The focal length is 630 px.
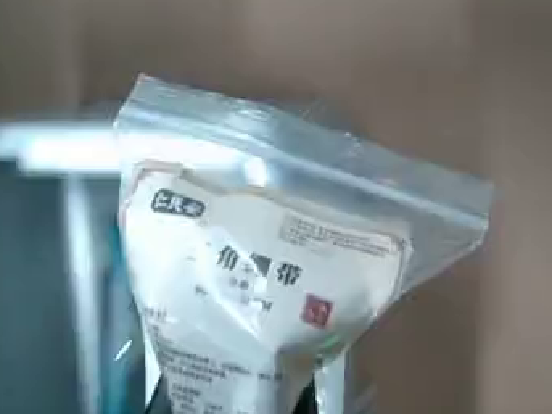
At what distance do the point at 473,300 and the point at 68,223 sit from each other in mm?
221

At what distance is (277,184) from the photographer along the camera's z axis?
0.126m

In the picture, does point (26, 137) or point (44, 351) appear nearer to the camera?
point (26, 137)

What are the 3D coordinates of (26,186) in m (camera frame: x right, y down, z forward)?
(-0.127, -0.011, 0.317)

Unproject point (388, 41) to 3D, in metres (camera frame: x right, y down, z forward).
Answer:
(0.054, -0.079, 0.294)

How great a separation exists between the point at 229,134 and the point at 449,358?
9.49 inches

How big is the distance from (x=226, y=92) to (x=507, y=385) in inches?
8.16

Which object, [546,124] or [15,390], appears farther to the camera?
[15,390]

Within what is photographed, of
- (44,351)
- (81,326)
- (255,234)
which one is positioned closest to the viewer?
(255,234)

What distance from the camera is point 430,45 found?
0.950 ft

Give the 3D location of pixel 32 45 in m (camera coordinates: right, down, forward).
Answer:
(-0.135, -0.090, 0.342)

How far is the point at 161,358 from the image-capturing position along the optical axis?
115mm

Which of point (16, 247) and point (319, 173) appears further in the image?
point (16, 247)

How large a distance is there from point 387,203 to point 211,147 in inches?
1.55

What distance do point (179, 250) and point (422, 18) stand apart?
0.220 m

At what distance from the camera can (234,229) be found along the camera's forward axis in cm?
10.7

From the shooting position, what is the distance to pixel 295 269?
106 mm

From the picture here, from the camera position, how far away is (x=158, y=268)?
0.361 feet

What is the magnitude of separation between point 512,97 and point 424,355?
0.138m

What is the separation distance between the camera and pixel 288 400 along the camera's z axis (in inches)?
4.46

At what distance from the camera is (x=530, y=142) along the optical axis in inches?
11.37

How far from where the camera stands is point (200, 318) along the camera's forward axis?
11.0cm

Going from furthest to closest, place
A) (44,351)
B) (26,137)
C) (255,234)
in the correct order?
(44,351) > (26,137) > (255,234)
